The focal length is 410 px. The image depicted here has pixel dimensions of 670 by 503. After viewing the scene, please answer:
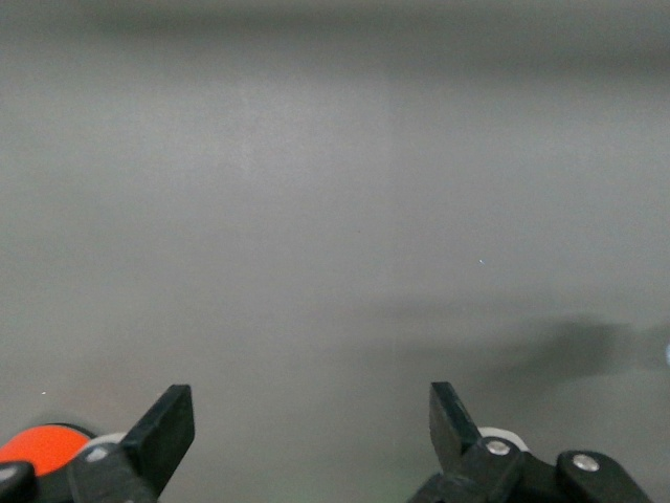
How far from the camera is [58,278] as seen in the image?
62.0 centimetres

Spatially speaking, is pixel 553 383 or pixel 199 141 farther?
pixel 553 383

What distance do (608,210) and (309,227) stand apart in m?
0.449

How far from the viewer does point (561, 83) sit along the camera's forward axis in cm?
57.8

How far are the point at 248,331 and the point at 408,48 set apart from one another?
48.0 centimetres

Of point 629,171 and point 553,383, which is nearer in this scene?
point 629,171

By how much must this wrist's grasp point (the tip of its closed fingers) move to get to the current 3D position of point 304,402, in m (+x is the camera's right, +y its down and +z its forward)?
(-0.044, 0.171, 0.479)

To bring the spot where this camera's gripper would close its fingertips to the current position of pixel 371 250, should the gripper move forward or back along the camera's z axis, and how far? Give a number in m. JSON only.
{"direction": "forward", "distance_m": 0.448}

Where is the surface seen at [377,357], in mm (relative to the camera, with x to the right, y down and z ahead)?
(61, 159, 633)

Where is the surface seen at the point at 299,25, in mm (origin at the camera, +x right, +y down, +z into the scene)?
(-54, -326, 571)

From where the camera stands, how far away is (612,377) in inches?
25.01

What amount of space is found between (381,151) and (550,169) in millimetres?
250

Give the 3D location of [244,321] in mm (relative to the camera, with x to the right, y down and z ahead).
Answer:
(-145, 101, 627)

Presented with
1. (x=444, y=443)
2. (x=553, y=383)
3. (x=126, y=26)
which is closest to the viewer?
(x=444, y=443)

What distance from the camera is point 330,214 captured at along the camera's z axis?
0.605 metres

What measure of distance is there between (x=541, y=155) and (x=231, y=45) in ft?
1.562

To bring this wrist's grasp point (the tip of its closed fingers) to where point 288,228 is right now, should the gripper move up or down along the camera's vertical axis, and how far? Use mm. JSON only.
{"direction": "up", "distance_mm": 103}

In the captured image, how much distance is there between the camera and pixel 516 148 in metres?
0.591

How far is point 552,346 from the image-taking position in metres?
0.630

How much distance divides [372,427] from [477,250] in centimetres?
32.4

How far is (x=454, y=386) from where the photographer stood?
63.8 cm

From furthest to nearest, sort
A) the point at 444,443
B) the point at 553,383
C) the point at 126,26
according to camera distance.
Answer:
the point at 553,383 > the point at 126,26 > the point at 444,443

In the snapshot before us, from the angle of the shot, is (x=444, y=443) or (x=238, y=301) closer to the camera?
(x=444, y=443)

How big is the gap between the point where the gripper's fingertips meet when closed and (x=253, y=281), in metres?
0.471

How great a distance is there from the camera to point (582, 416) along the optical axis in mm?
644

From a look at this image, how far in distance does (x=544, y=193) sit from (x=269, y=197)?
0.409 metres

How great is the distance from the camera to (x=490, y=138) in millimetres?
590
